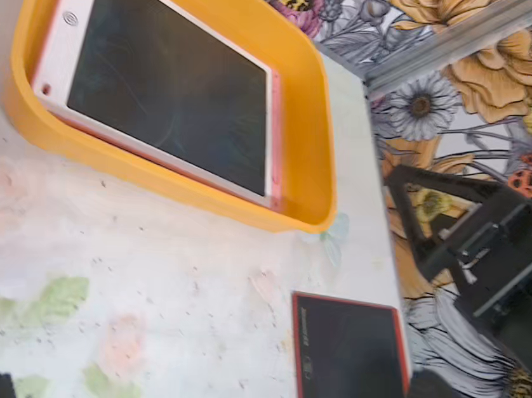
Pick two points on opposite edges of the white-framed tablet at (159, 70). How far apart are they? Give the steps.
Physical size: about 26.7 cm
Edges: (51, 21), (272, 122)
Apparent size = sqrt((272 - 51)^2 + (122 - 21)^2) = 243 px
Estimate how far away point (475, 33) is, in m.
0.712
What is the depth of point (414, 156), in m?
0.765
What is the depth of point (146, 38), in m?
0.435
